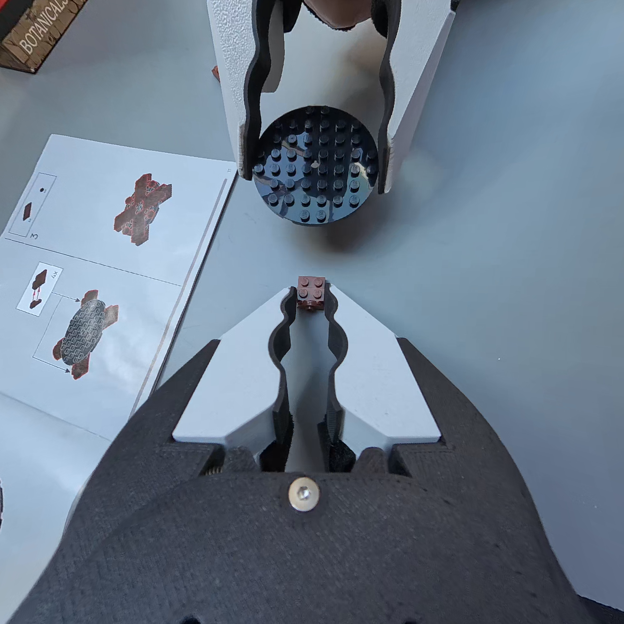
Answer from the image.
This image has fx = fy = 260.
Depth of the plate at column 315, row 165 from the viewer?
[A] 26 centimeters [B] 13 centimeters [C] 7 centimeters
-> [B]
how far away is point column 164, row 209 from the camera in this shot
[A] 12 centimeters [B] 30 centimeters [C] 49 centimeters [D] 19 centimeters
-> [D]
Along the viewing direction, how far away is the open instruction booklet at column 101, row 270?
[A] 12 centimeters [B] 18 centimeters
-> [B]
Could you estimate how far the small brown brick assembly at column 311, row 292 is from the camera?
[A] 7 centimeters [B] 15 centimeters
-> [B]
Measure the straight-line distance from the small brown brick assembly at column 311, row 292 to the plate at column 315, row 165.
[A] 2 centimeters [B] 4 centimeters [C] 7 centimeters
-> [C]
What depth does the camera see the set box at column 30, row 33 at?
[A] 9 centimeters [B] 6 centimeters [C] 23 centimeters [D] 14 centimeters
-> [C]
